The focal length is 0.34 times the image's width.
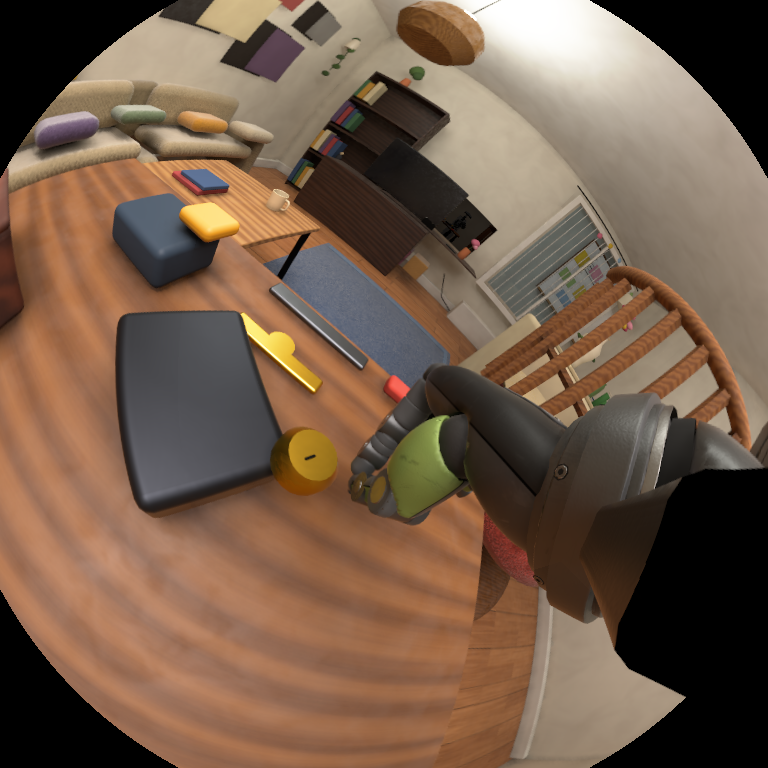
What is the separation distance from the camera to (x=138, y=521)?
10.0 cm

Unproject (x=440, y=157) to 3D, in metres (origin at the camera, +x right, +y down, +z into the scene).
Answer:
(0.717, -2.874, 2.402)

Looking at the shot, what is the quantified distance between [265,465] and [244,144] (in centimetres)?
281.4

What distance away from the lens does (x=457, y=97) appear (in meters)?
1.778

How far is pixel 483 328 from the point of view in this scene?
3.302 m

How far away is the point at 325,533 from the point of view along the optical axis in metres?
0.190

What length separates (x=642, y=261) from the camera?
195.6cm

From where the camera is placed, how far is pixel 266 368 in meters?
0.240

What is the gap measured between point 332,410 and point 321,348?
83 mm

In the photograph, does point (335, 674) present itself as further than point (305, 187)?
No

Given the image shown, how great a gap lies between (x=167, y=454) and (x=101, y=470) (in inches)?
2.99

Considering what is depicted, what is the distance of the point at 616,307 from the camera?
2652mm

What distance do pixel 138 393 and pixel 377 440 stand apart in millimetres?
149

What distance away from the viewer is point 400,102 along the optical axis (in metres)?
1.856

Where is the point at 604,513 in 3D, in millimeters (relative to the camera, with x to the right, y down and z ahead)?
(33, 19, 26)

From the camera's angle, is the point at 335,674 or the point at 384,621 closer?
the point at 335,674

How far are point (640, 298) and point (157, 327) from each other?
3.485ft

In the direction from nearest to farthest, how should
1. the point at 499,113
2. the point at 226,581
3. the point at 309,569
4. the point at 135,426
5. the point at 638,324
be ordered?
the point at 135,426 < the point at 226,581 < the point at 309,569 < the point at 499,113 < the point at 638,324

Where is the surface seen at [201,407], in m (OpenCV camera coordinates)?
(-0.111, 0.014, 0.133)

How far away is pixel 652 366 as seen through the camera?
1.965 meters

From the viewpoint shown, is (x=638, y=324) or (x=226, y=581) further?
(x=638, y=324)

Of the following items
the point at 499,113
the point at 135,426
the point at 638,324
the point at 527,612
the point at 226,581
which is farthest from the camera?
the point at 638,324

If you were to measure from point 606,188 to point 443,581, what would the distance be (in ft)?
12.330
